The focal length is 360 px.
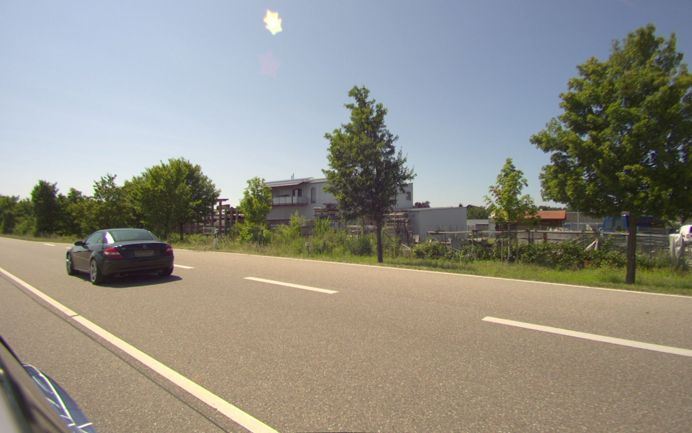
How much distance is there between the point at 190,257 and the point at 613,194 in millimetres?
11576

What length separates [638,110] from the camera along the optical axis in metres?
9.73

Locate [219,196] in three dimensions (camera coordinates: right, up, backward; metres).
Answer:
(-12.75, 1.96, -37.96)

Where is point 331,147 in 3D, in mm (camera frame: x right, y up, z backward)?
(-438, 3148, -17104)

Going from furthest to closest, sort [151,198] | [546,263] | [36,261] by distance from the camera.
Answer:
[151,198] → [546,263] → [36,261]

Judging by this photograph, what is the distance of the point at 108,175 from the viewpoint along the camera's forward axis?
3556cm

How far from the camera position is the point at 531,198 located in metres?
18.4

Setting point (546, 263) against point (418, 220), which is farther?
point (418, 220)

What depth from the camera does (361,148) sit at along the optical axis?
16.5 m

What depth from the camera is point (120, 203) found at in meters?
35.5

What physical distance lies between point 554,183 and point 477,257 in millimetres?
8359

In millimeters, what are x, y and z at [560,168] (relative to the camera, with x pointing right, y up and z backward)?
(7075, 1449, -11544)

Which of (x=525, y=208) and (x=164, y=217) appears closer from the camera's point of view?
(x=525, y=208)

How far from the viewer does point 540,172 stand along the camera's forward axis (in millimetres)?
13306

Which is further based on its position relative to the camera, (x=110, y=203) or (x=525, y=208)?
(x=110, y=203)

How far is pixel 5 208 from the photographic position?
162ft

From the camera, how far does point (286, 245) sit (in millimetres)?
29021

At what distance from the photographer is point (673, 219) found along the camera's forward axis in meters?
9.70

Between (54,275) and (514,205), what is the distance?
19.3 m

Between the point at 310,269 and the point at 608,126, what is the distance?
994 cm

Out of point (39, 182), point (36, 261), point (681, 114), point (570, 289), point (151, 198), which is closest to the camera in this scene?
point (570, 289)

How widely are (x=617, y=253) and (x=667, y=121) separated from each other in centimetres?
977

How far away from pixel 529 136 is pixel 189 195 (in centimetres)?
2600
